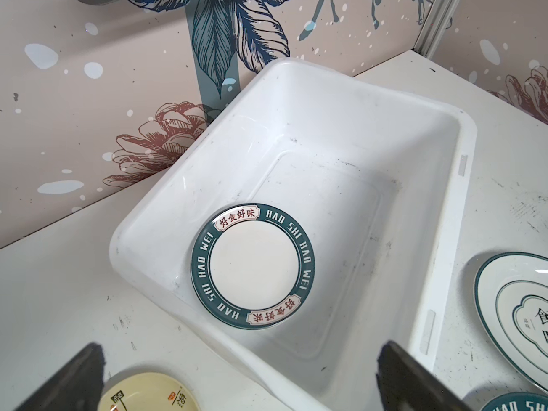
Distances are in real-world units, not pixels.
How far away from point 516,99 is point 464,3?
24.7 centimetres

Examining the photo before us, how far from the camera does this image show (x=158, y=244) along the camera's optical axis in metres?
0.357

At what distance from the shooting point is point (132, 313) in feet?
1.273

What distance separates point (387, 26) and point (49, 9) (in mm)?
694

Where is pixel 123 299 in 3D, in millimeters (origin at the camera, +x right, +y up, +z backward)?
(-223, -129, -397)

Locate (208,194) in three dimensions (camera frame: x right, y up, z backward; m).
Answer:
(-0.106, 0.016, -0.439)

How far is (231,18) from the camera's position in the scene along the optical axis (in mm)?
448

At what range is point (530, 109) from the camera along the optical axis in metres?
0.723

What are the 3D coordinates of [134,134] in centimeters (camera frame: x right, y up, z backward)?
(-24.6, 11.6, -46.5)

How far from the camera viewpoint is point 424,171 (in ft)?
1.538

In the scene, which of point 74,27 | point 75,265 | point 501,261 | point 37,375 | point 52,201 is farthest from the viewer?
point 501,261

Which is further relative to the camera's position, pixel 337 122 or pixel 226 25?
pixel 337 122

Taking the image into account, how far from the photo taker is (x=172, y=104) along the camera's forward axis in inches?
18.77

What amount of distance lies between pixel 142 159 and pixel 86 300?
9.57 inches

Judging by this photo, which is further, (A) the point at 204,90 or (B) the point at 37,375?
(A) the point at 204,90

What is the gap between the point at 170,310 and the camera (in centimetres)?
25.8

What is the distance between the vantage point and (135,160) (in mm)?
498

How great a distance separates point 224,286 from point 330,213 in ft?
0.696

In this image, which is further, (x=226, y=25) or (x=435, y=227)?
(x=226, y=25)

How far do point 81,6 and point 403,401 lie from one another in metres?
0.449

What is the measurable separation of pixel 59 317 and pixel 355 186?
51.0cm

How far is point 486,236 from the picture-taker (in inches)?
19.73

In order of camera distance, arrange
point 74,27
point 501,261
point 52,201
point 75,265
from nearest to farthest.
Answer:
1. point 74,27
2. point 75,265
3. point 52,201
4. point 501,261
